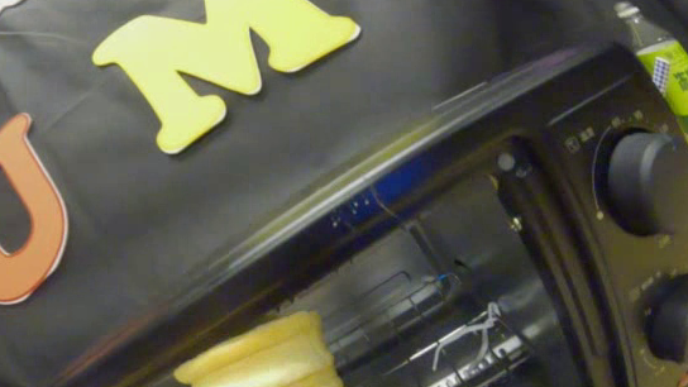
Give me the depth of point [285, 13].
A: 31.9 cm B: 17.9 cm C: 57.1 cm
Answer: C
What depth does the camera see point [152, 348] at?
A: 17.3 cm B: 9.3 cm C: 5.0 cm D: 2.7 cm
Answer: B
Find the distance between point [42, 318] and the camera.
A: 23.6 cm B: 49.8 cm C: 11.2 cm
Answer: B
I wonder if point [34, 73] is further away from the camera than point [30, 383].
A: Yes B: No
Answer: A
Point [318, 240] or point [101, 264]: which one is nearer the camera?
A: point [318, 240] B: point [101, 264]
Answer: A
Taking depth into account, what's the distance between point [285, 13] and point [30, 383]?
A: 163.6 cm B: 80.7 cm
Answer: B
